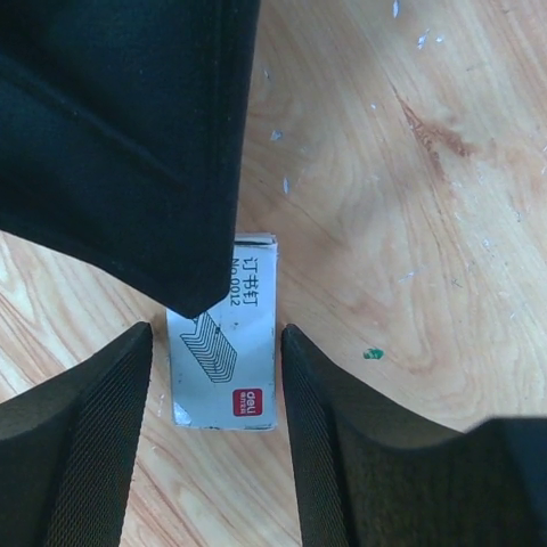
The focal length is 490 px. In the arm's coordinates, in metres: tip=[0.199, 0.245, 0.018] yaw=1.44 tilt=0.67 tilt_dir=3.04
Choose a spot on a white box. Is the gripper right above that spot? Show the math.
White box: at (220, 342)
Spot straight below the gripper: (215, 335)
Error right in the image ≈ 0.003 m
Error up in the image ≈ 0.002 m
Image right, in the arm's axes = (cos(yaw), sin(yaw)) = (cos(1.44), sin(1.44)) = (0.130, 0.991)
Image up, in the arm's axes = (-sin(yaw), cos(yaw)) = (-0.991, 0.130)
Move = error right × image right + error up × image up = 0.003 × (0.130, 0.991) + 0.002 × (-0.991, 0.130) = (-0.002, 0.003) m
Goal = tip + move = (0.199, 0.245) + (-0.002, 0.003) = (0.197, 0.248) m
Length of the move = √((-0.002)² + 0.003²) = 0.004 m
Lined up (within 0.02 m)? 0.004 < 0.02, so yes
